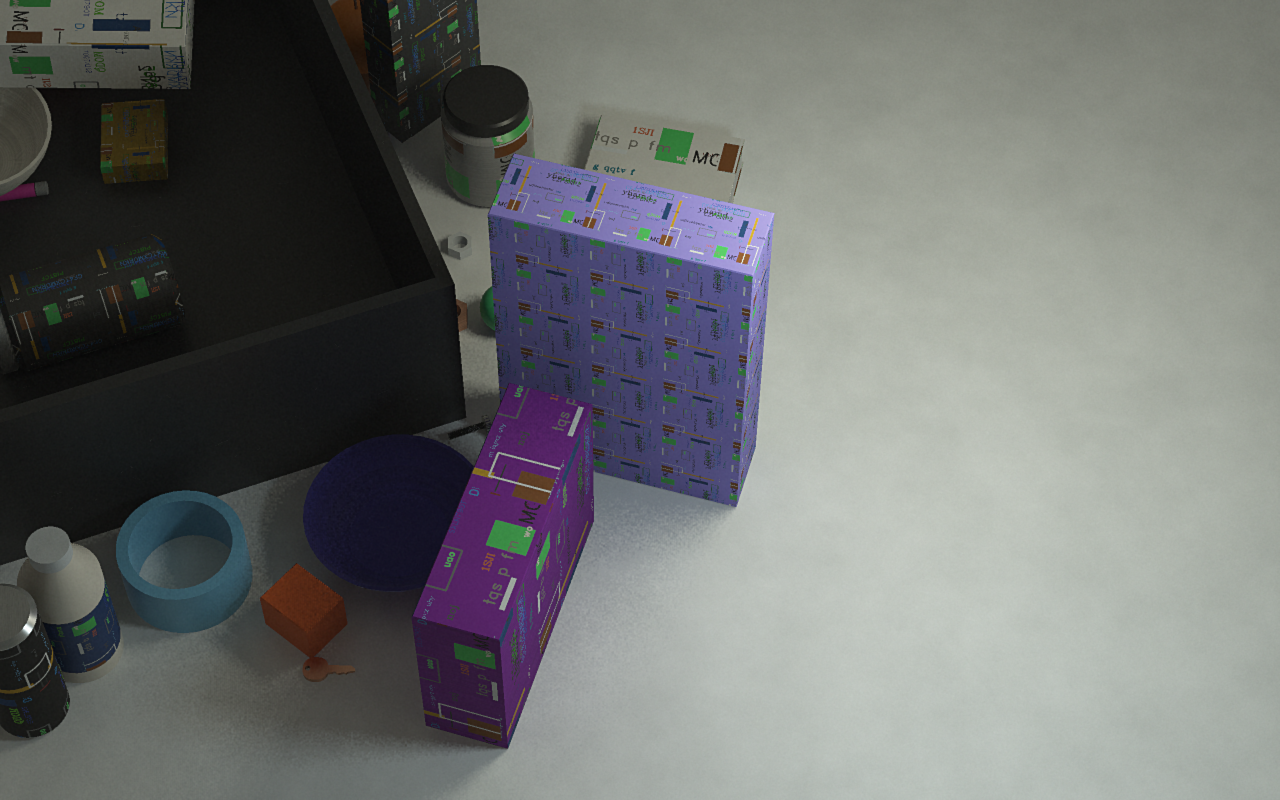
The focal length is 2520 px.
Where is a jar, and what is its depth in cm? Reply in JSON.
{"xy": [484, 130], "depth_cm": 201.0}
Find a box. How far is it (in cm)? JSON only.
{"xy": [636, 318], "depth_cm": 176.4}
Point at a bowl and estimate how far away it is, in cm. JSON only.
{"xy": [385, 510], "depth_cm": 191.4}
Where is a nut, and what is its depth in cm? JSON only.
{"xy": [460, 240], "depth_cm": 206.5}
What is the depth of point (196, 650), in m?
1.847
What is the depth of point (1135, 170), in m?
2.119
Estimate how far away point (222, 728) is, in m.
1.811
